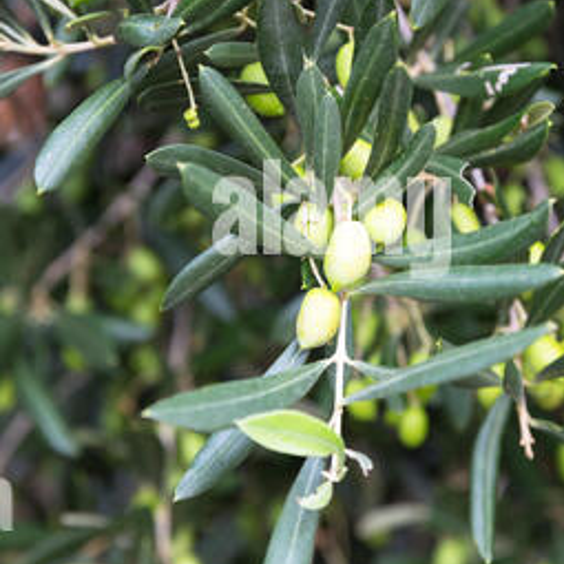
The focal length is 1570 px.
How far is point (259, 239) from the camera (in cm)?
42.0
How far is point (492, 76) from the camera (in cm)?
48.4
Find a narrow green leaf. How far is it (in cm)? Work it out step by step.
Pixel: (452, 363)
Edges: (348, 399), (549, 330)
Span in pixels = √((549 − 348)² + (399 − 330)²) = 213 px
True span ≈ 5.4 cm
Depth = focal length × true span / span in pixels = 1570 × 5.4 / 213 = 39.8 cm
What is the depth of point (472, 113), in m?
0.510
